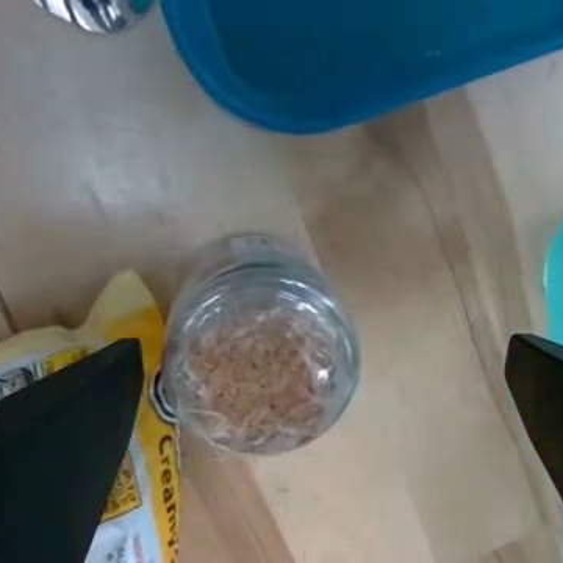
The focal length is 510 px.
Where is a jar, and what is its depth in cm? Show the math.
Position in the image: (263, 341)
Edges: (168, 333), (357, 357)
Span in pixels = √((357 − 168)² + (357 − 333)²) = 191 px
Real span ≈ 3.6 cm
Depth = focal length × real span ÷ span in pixels = 510 × 3.6 ÷ 191 = 9.6 cm
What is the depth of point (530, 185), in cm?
15.2
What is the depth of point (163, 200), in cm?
14.0
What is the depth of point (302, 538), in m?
0.169
